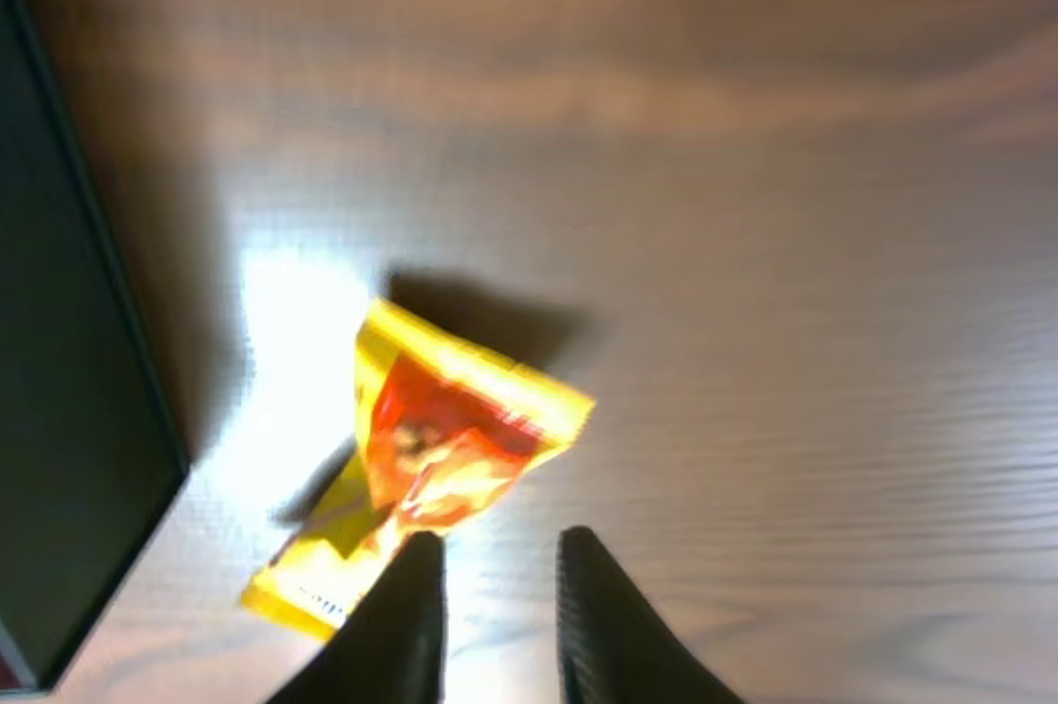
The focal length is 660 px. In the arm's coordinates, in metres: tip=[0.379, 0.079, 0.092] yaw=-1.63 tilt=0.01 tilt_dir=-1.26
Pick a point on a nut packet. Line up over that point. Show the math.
Nut packet: at (469, 419)
Going straight down, the gripper lands at: (490, 309)
Gap right in the image ≈ -0.006 m
Gap up in the image ≈ -0.020 m
Image right, in the arm's axes = (cos(yaw), sin(yaw)) = (cos(-1.63), sin(-1.63)) = (-0.059, -0.998)
Image up, in the arm's axes = (-sin(yaw), cos(yaw)) = (0.998, -0.059)
Move = gap right × image right + gap up × image up = -0.006 × (-0.059, -0.998) + (-0.020) × (0.998, -0.059) = (-0.020, 0.007) m
Goal = tip + move = (0.379, 0.079) + (-0.020, 0.007) = (0.359, 0.086) m
Distance to move = √((-0.020)² + 0.007²) = 0.021 m
Lined up already (within 0.02 m)? 0.021 ≥ 0.02, so no
